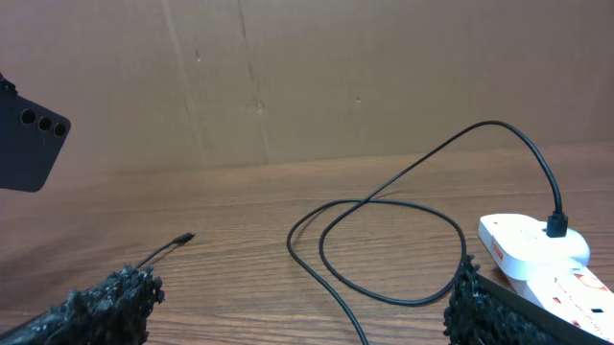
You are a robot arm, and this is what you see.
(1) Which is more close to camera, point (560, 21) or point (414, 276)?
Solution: Point (414, 276).
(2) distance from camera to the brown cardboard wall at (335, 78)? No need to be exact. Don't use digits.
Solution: Fifty-eight centimetres.
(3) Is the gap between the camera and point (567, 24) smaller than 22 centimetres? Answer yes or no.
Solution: No.
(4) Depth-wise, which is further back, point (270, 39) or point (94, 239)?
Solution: Point (270, 39).
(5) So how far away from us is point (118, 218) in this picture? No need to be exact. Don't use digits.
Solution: Fifty-three centimetres.
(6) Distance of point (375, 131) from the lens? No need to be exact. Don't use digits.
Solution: Sixty-one centimetres.
